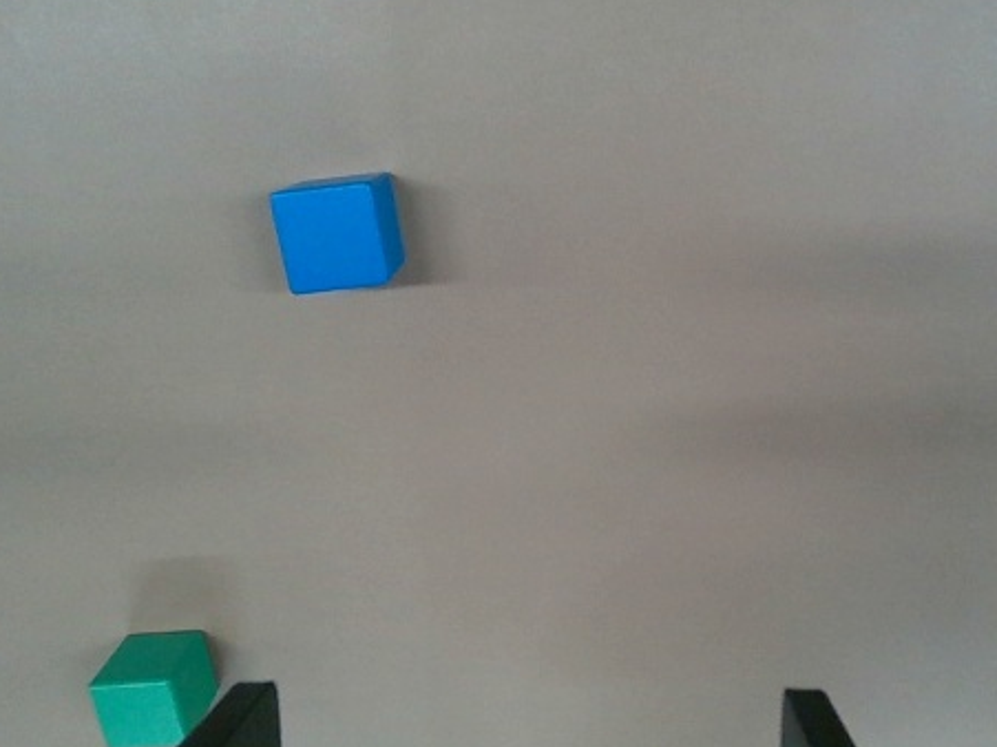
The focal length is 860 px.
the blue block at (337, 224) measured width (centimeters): 5.8
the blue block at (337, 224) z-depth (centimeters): 40.1
